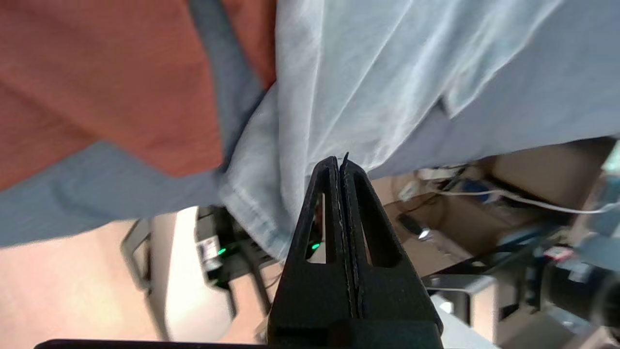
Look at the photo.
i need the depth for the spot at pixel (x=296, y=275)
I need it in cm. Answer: approximately 8.3 centimetres
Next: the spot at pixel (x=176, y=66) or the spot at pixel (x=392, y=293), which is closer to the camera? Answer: the spot at pixel (x=392, y=293)
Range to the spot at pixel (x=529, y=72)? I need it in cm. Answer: approximately 45.6 centimetres
